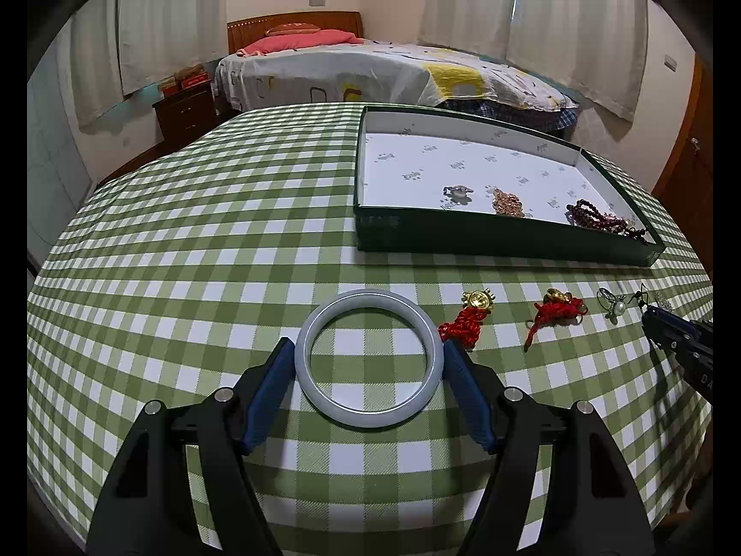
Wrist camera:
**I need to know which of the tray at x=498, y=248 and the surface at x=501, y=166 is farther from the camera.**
the surface at x=501, y=166

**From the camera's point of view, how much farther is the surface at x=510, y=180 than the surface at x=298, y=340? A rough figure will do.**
around 11 centimetres

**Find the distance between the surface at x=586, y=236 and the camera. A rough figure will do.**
around 14 centimetres

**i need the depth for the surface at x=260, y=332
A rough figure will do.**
around 13 centimetres

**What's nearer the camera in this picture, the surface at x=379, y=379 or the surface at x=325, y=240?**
the surface at x=379, y=379

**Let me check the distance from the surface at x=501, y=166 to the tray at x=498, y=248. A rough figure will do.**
around 15 centimetres

